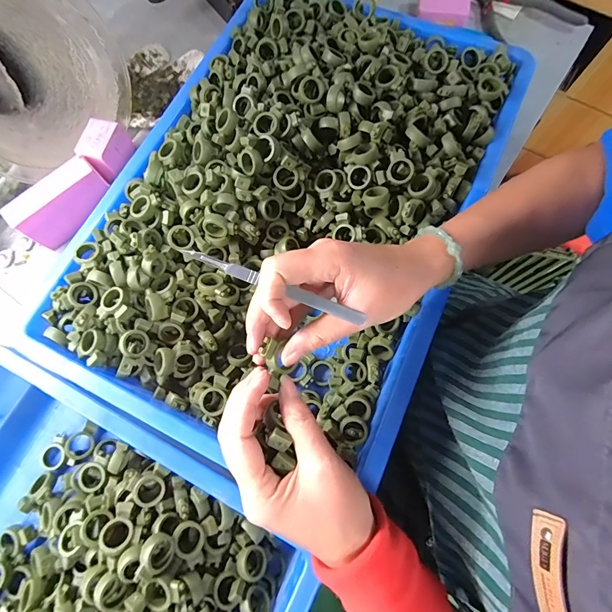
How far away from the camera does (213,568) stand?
331mm

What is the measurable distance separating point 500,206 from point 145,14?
25.09 inches

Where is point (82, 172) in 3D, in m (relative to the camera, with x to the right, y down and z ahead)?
(-0.263, -0.158, 0.411)

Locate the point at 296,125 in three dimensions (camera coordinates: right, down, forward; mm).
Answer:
(-10, -188, 370)

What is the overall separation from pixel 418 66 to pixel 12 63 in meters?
0.56

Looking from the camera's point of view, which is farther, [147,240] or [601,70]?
[601,70]

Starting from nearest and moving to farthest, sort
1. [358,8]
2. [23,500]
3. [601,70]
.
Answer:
1. [23,500]
2. [358,8]
3. [601,70]

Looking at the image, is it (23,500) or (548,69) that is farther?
(548,69)

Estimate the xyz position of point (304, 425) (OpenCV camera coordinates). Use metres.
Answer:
(-0.001, 0.081, 0.254)

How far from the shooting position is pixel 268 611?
33.2 centimetres

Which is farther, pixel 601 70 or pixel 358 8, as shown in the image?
pixel 601 70

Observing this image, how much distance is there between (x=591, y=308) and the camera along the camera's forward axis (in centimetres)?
22.6

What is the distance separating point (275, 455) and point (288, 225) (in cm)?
24.3

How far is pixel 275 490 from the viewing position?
0.787 feet

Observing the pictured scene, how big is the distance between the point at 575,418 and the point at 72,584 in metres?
0.42

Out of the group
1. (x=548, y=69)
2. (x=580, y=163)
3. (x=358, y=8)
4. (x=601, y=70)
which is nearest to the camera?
(x=580, y=163)

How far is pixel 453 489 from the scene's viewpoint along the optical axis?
0.31 m

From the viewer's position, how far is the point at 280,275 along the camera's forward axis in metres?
0.24

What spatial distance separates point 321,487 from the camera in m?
0.24

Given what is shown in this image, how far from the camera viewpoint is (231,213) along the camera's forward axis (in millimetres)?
375

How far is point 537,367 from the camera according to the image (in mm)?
253

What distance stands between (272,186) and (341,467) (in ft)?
0.93

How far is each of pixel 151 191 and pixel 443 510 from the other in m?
0.40
